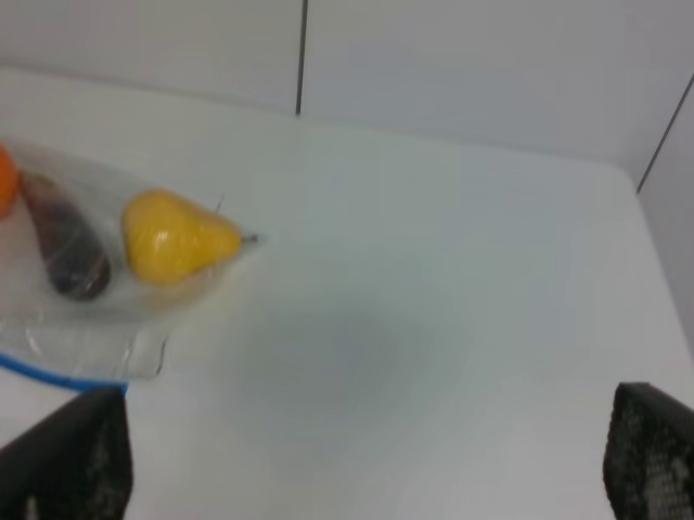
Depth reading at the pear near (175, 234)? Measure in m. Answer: 0.513 m.
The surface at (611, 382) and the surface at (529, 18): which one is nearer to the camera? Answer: The surface at (611, 382).
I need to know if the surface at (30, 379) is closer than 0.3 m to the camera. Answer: Nope.
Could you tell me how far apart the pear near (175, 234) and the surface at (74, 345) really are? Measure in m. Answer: 0.110 m.
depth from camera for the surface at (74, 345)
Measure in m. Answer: 0.491 m.
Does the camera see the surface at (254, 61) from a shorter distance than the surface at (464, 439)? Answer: Nope.
